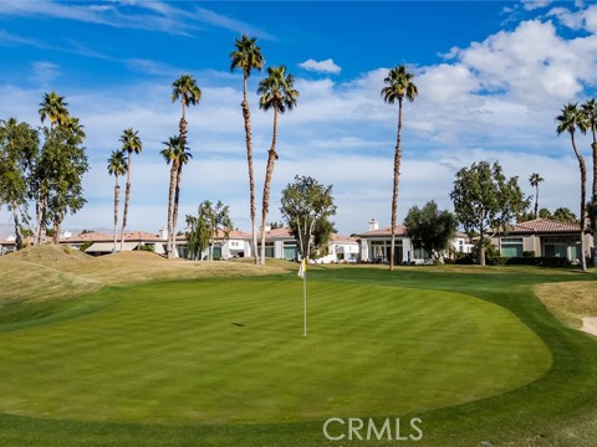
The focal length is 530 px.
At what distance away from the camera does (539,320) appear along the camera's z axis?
889 inches

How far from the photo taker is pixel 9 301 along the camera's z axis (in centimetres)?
3170

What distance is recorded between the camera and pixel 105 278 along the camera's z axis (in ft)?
148

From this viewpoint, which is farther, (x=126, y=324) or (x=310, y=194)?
(x=310, y=194)

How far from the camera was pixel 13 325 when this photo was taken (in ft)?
68.7

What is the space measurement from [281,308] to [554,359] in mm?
12465

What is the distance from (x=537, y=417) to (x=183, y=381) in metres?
7.86

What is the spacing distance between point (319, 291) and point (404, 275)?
71.6ft

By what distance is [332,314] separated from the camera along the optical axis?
23302mm

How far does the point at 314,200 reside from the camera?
3024 inches

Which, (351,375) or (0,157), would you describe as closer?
(351,375)

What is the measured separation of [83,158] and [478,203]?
5632 centimetres

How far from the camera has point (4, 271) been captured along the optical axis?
121 feet

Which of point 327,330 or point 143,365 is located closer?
point 143,365

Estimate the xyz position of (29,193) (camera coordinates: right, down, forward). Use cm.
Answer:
(-3803, -430, 7559)

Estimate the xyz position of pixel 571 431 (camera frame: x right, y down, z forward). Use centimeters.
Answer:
(533, 406, 1036)

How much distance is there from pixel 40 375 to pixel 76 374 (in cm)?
87

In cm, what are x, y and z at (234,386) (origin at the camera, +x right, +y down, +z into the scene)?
(-148, 378, 1233)

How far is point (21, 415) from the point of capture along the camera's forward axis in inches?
416

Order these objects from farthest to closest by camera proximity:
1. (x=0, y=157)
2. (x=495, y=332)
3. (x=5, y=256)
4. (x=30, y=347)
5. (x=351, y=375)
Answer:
(x=0, y=157)
(x=5, y=256)
(x=495, y=332)
(x=30, y=347)
(x=351, y=375)

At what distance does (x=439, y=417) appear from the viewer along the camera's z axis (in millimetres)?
10511

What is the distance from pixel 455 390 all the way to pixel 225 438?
5717 mm

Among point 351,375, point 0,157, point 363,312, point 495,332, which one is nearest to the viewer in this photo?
point 351,375
